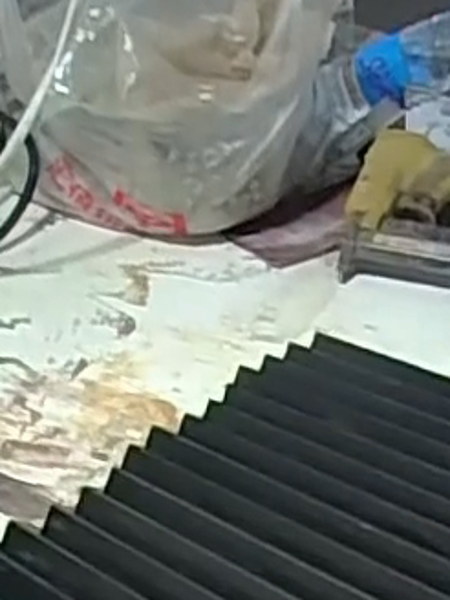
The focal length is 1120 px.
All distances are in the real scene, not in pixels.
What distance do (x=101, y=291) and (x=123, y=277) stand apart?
0.027m

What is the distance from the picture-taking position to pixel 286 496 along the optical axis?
1.799 ft

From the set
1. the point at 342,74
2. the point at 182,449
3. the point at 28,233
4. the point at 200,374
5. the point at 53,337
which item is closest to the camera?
the point at 182,449

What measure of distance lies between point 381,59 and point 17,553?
2.360 feet

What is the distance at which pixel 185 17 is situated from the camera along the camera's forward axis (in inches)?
34.43

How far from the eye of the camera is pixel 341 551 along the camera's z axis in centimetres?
50.8

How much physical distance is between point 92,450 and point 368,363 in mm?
177

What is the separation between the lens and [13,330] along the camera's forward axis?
82.8 cm

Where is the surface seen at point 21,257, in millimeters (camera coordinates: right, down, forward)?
(-171, -35, 946)

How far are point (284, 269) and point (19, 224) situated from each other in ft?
0.886

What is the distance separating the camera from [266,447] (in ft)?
1.921

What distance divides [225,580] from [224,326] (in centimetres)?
32.9

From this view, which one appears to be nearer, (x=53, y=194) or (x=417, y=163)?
(x=417, y=163)

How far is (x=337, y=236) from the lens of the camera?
2.969ft

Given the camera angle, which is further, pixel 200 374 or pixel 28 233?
pixel 28 233

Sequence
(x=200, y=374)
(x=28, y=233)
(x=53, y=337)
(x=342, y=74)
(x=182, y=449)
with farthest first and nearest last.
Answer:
(x=342, y=74) → (x=28, y=233) → (x=53, y=337) → (x=200, y=374) → (x=182, y=449)

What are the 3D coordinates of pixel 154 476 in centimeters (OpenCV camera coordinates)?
(-3.6, 9.1, 57.0)

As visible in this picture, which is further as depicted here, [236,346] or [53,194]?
[53,194]

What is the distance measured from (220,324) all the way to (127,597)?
13.45 inches

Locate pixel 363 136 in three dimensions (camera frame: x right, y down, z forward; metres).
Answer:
(0.126, -0.148, 1.029)

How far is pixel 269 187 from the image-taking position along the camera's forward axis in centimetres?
90.6

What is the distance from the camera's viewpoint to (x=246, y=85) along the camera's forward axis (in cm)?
88.4

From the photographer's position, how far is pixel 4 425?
2.334 feet
